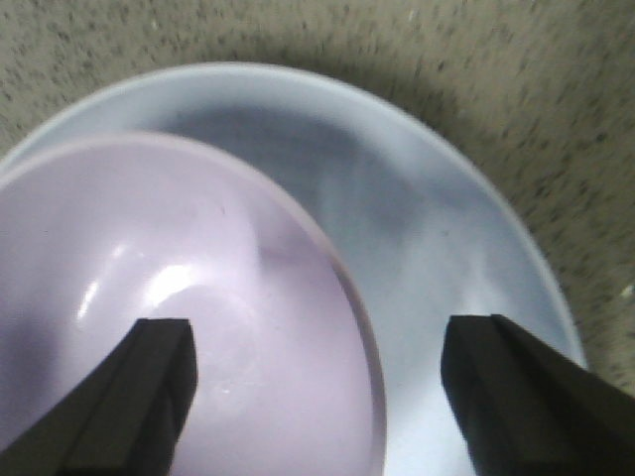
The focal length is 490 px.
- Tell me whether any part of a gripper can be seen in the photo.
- Yes, two dark gripper fingertips are visible at the bottom edge.
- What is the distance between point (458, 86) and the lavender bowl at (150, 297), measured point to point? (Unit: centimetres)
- 13.1 centimeters
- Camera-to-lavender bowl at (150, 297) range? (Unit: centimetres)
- 17.3 centimeters
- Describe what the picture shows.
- A close-up from above shows a pale lavender, round, bowl-like dish on a light blue round dish, on a speckled grey-brown surface, with two dark gripper tips at the bottom.
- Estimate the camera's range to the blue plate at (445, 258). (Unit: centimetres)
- 15.4 centimeters
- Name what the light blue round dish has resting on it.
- The lavender bowl-like dish
